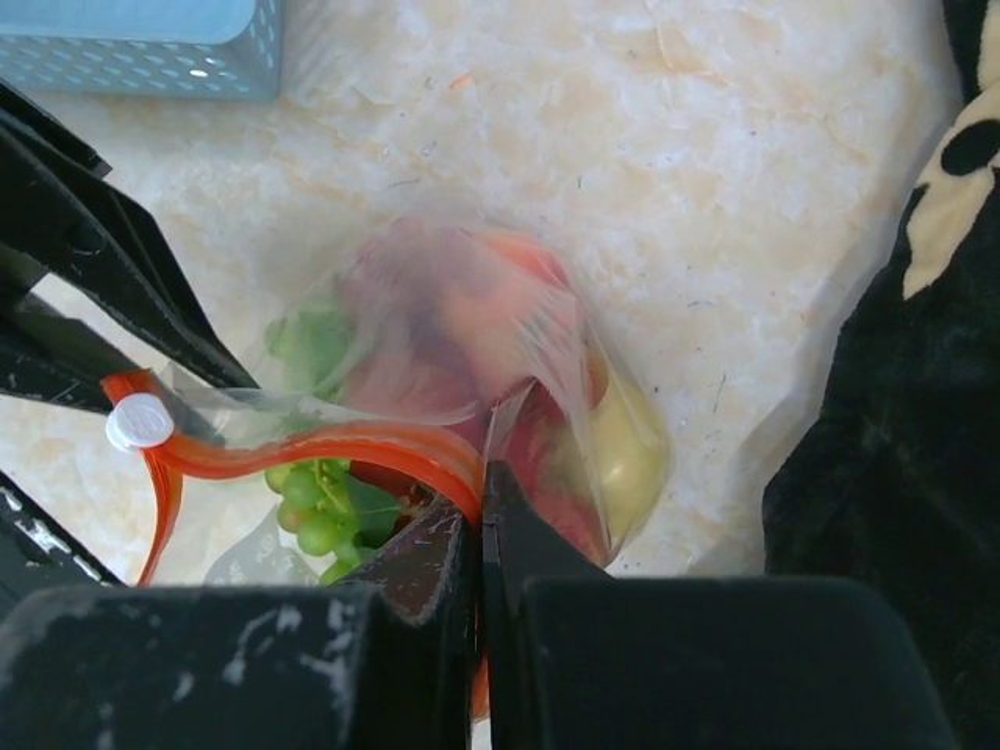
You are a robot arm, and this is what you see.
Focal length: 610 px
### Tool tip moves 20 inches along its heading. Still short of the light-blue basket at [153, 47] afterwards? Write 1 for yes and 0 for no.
0

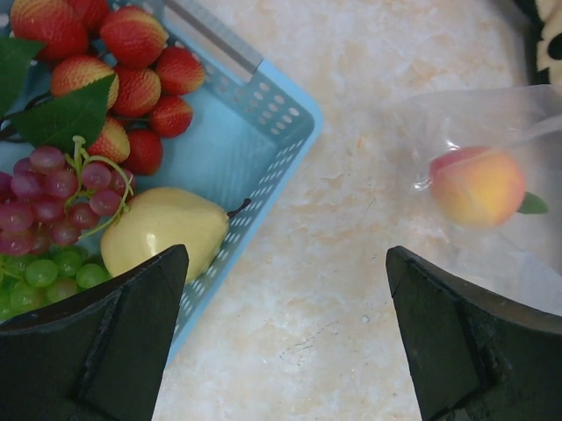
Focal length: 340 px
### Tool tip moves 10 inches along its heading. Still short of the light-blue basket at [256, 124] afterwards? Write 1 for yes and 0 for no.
0

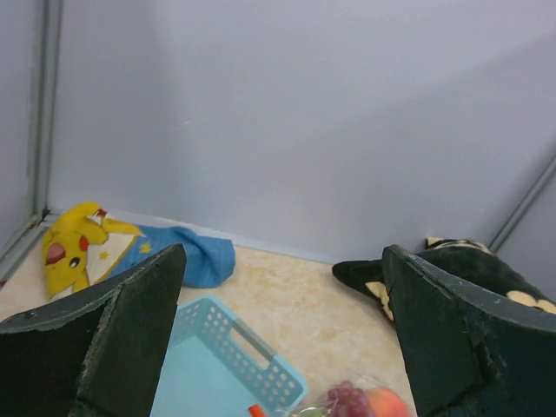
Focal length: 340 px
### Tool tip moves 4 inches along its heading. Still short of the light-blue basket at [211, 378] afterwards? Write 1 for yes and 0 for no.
0

